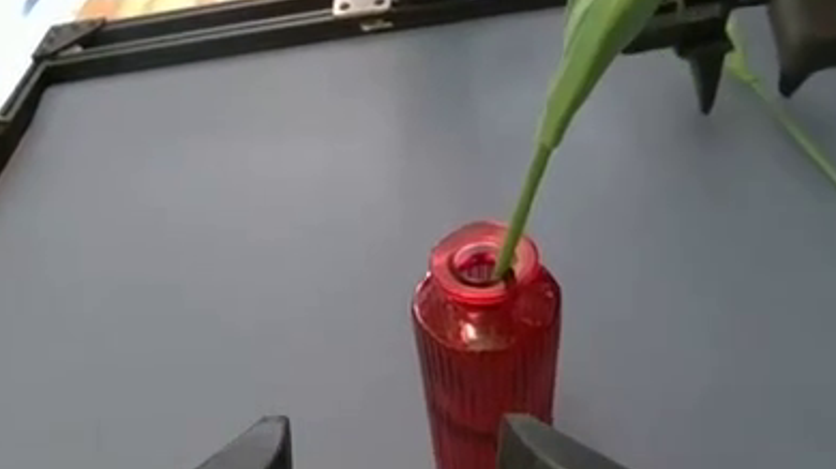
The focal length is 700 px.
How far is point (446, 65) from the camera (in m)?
0.548
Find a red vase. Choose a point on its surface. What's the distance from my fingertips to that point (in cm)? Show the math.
Where the fingertips would meet: pixel (395, 451), depth: about 11.0 cm
Red vase: pixel (483, 392), depth: about 24.3 cm
Forward = object depth - fingertip depth = 24.3 - 11.0 = 13.3 cm
Right of the fingertips: about 4.3 cm
Down from the fingertips: about 0.3 cm
Total distance = sqrt(forward^2 + right^2 + down^2) = sqrt(13.3^2 + 4.3^2 + 0.3^2) = 14.0 cm
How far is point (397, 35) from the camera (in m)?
0.592
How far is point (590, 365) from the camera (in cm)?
34.7
